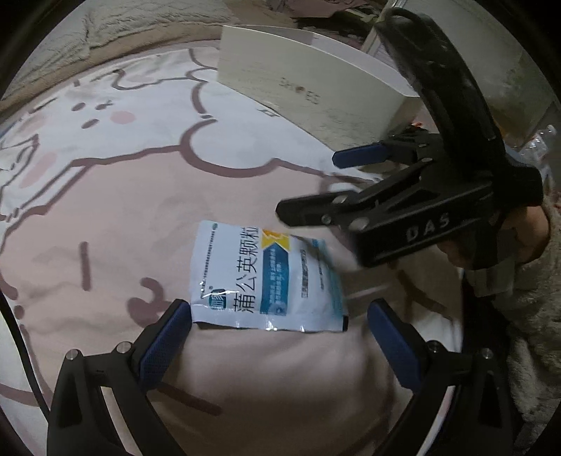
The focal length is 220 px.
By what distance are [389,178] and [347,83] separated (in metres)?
0.160

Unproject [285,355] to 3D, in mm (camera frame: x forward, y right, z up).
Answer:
(110, 4, -65)

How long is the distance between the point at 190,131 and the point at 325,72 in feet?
0.533

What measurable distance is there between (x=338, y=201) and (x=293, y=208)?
3.2cm

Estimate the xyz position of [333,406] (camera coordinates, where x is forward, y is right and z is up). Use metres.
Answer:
(0.097, 0.033, -0.099)

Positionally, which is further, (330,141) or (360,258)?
(330,141)

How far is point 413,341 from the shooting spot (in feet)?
0.225

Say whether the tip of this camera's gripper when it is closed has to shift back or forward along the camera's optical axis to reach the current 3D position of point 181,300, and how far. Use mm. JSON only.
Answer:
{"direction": "back", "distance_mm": 29}

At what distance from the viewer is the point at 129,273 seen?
0.107 metres

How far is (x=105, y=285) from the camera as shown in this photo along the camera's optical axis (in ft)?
0.319

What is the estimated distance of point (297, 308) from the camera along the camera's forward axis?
122mm

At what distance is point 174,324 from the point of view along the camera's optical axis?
8.7 cm

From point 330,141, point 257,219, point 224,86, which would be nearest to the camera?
point 257,219

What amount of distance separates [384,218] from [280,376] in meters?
0.097

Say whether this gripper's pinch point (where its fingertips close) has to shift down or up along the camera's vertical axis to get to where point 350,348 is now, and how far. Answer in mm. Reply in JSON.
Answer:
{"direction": "down", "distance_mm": 35}

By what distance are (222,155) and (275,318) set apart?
0.146 m

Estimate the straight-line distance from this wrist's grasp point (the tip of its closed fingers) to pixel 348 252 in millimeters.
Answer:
68

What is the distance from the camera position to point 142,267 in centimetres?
11.2

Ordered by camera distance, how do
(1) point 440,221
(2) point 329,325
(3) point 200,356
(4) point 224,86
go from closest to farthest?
1. (1) point 440,221
2. (3) point 200,356
3. (2) point 329,325
4. (4) point 224,86

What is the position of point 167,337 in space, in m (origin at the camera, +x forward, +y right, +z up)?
(0.080, -0.049, -0.043)

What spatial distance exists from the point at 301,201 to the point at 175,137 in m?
0.153

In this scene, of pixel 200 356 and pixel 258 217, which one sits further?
pixel 258 217

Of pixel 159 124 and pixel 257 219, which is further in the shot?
pixel 159 124

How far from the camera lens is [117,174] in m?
0.139

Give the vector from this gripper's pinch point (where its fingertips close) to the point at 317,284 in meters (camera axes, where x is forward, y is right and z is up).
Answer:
(0.001, 0.025, 0.007)

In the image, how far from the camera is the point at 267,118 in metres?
0.241

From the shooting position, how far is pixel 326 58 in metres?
0.170
